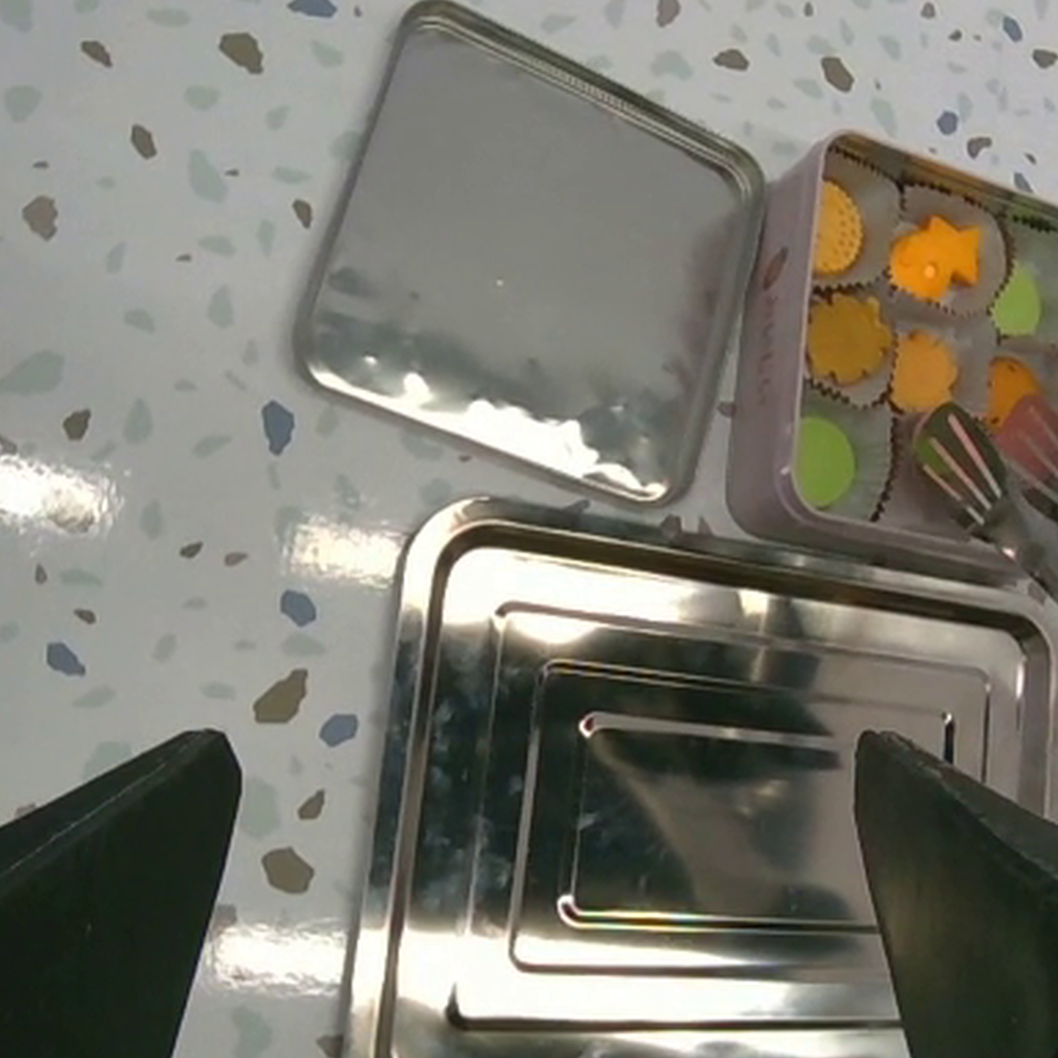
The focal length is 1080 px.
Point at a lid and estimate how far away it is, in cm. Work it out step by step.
Location: (531, 248)
Opposite edges: (346, 187), (729, 324)
Apparent size = √((729 - 346)² + (324 - 187)²) = 407 px
Real size ≈ 18.4 cm
Depth = focal length × real size / apparent size = 1080 × 18.4 / 407 = 48.8 cm
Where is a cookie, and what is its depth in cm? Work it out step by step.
Location: (850, 336)
Opposite edges: (850, 298), (850, 383)
Apparent size = 383 - 298 = 85 px
Real size ≈ 3.9 cm
Depth = focal length × real size / apparent size = 1080 × 3.9 / 85 = 49.6 cm
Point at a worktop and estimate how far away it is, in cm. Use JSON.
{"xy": [37, 237], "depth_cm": 40.3}
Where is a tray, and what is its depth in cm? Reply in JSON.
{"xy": [707, 856], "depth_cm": 48.0}
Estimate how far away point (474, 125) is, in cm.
47.3
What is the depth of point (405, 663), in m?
0.43
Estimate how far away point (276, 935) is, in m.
0.41
